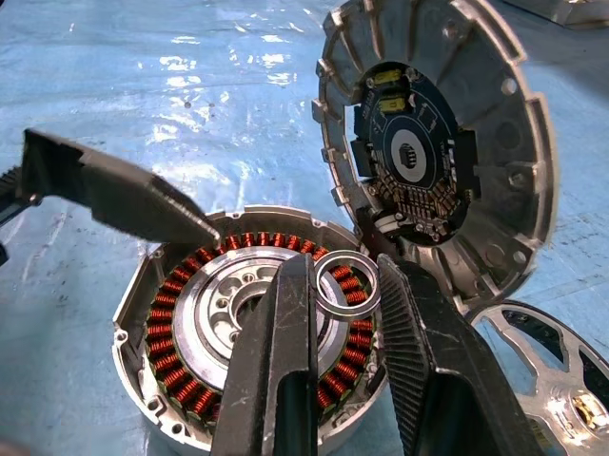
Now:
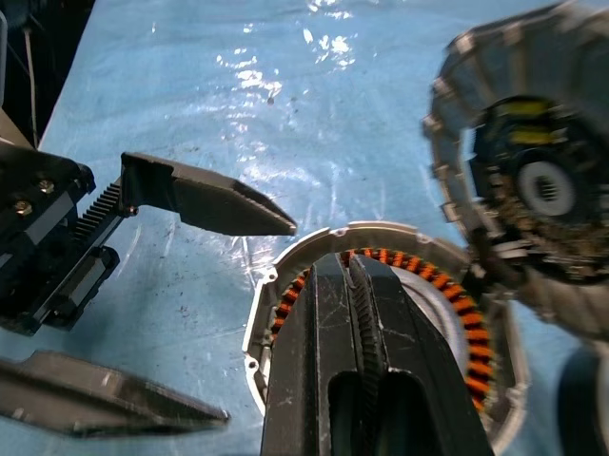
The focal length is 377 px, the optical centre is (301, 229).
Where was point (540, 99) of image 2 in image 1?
[394, 65]
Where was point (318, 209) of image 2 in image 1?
[224, 204]
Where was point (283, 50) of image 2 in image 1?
[205, 62]
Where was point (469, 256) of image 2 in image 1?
[356, 237]
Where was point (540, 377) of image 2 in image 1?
hidden
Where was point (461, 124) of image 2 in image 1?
[341, 103]
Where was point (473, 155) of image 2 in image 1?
[354, 135]
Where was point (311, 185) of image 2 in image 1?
[219, 182]
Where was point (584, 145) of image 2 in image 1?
[430, 106]
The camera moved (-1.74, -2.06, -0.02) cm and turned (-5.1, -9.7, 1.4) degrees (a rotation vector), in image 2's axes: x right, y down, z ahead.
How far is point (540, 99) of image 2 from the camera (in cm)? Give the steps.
Same point in image 1: (394, 65)
Lens distortion: small
Without the rotation = (394, 65) rotated by (5.1, 9.7, -1.4) degrees = (467, 8)
Disparity in y = 8 - 99 = -91 px
Pixels from centre = 8 - 229 = -221 px
Depth = (focal length × move down - pixels from centre × move ahead) / disparity = (377 × (-2.06) - (-221) × (-0.02)) / (-91) = (-776.62 - 4.42) / (-91) = -781.04 / (-91) = 8.6 cm
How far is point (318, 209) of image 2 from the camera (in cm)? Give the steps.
Same point in image 1: (224, 204)
Lens distortion: small
Without the rotation = (224, 204) rotated by (5.1, 9.7, -1.4) degrees = (287, 172)
Disparity in y = 172 - 209 = -37 px
Pixels from centre = 172 - 229 = -57 px
Depth = (focal length × move down - pixels from centre × move ahead) / disparity = (377 × (-2.06) - (-57) × (-0.02)) / (-37) = (-776.62 - 1.14) / (-37) = -777.76 / (-37) = 21.0 cm
